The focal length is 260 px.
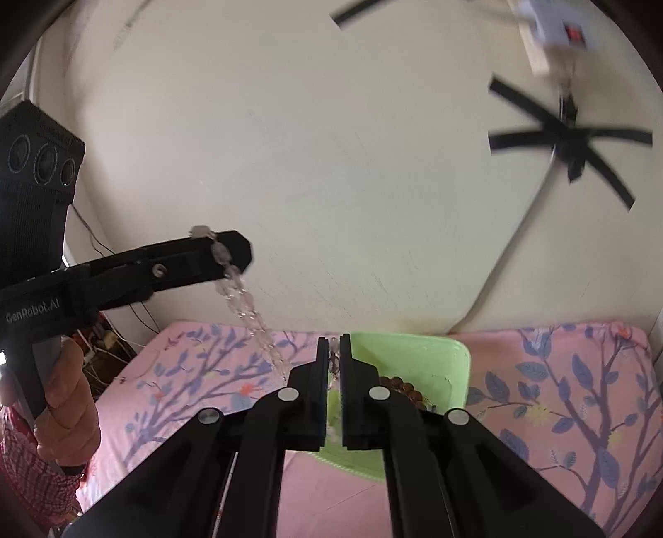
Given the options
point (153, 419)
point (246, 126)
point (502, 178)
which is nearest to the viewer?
point (502, 178)

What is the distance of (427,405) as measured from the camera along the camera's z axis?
0.790 ft

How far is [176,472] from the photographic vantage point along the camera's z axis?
4.4 centimetres

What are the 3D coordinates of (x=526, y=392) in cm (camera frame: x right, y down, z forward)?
(22.1, 12.5, 20.7)

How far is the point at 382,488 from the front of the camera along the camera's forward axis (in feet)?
0.60

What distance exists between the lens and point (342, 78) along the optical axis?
185mm

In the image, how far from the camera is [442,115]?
175 millimetres

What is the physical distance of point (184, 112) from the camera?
0.845 feet

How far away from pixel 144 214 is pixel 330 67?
1.564 feet

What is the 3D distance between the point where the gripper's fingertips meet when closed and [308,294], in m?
0.25

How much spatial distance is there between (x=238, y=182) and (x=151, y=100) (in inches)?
9.80

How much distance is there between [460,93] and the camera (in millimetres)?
156

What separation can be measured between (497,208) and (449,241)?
0.06m

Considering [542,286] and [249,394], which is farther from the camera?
[249,394]

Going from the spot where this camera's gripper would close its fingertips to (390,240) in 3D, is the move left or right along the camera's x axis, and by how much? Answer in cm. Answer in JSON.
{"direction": "right", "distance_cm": 6.2}

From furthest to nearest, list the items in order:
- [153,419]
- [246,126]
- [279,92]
[153,419] > [246,126] > [279,92]

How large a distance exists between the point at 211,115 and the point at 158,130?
5.38 inches

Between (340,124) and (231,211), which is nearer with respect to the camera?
(340,124)

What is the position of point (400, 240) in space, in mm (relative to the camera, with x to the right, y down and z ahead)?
(73, -46, 268)

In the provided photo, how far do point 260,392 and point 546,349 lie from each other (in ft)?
1.33

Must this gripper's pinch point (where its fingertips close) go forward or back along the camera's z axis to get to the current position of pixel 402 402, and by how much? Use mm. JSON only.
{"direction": "back", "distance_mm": 58}

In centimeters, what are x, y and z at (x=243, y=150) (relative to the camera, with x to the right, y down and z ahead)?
(-11.1, -16.4, 26.9)

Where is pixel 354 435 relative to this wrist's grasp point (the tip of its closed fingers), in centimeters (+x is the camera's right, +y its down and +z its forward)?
(0.5, 0.8, -6.5)

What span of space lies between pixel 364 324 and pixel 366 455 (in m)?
0.19

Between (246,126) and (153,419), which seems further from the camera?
(153,419)

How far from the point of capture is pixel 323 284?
0.35 m

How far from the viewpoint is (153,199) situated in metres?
0.39
